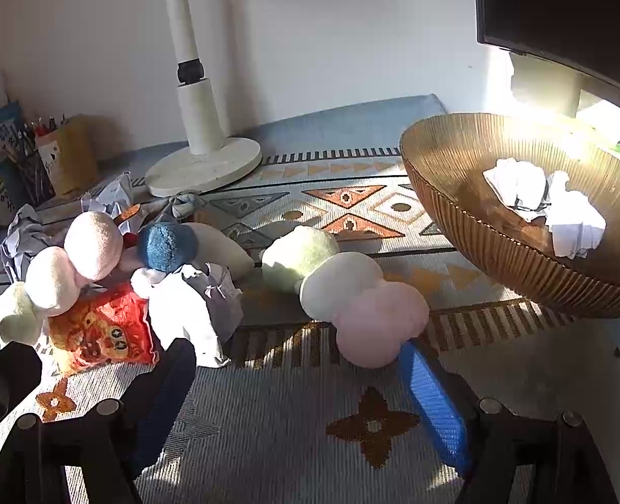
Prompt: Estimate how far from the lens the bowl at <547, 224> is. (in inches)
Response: 8.7 inches

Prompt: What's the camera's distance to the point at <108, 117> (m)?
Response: 0.418 metres

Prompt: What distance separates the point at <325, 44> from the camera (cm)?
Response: 37.2 centimetres

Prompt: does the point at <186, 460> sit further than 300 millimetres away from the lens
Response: No

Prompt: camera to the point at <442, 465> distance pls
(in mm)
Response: 111 millimetres

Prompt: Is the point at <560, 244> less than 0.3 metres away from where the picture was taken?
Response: Yes

